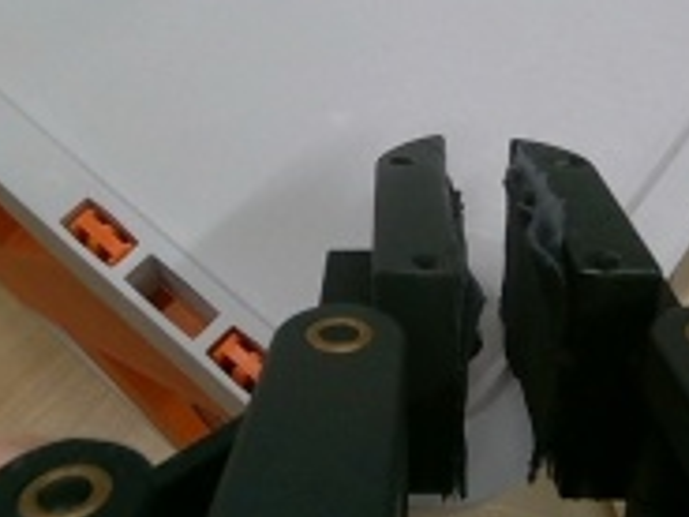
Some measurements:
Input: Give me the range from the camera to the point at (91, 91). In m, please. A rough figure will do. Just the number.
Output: 0.10
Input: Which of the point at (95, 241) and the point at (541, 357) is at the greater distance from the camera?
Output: point at (95, 241)
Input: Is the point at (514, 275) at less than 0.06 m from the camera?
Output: no
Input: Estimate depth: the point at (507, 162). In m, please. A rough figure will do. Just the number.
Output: 0.10
